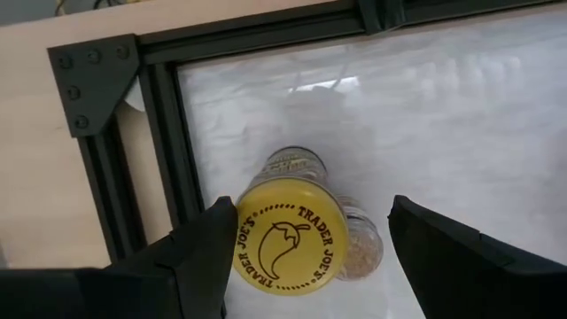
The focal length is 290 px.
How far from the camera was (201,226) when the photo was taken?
78 mm

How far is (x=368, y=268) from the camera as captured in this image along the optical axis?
0.165 meters

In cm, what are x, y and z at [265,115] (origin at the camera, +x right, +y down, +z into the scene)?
(-1.5, -3.3, 20.1)

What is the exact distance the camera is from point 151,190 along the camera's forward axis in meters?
0.217

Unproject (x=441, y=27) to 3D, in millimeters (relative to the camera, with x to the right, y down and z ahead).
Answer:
(101, -87, 184)

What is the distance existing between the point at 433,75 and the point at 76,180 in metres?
0.268

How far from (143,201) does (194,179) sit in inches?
1.93

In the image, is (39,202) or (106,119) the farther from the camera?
(39,202)

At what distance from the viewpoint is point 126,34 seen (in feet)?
0.585

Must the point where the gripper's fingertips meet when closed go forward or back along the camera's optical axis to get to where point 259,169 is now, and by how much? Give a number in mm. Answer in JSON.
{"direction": "forward", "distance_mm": 99}

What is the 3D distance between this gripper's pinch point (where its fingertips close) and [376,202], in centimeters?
11.6

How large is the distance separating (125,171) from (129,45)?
89mm

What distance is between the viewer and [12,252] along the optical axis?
8.79 inches

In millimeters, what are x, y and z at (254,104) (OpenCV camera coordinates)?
(-22, -40, 199)

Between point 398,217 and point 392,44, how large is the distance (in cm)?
13.7

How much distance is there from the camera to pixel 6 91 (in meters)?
0.206

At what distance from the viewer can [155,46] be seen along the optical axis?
0.186m

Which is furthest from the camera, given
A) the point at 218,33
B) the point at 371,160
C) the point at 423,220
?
the point at 371,160

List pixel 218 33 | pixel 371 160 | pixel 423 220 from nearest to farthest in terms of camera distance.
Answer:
pixel 423 220
pixel 218 33
pixel 371 160

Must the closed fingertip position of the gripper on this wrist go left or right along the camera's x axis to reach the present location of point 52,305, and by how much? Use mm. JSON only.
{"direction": "left", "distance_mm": 40}

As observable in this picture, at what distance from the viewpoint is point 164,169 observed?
7.80 inches

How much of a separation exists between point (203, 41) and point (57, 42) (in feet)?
0.358

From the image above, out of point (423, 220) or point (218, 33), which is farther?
point (218, 33)

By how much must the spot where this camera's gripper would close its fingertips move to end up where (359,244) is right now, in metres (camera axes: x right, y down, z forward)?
(0.032, 0.028, 0.055)

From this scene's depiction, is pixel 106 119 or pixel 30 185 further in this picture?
pixel 30 185

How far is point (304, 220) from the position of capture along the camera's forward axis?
10.5cm

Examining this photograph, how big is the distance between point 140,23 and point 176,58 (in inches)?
1.47
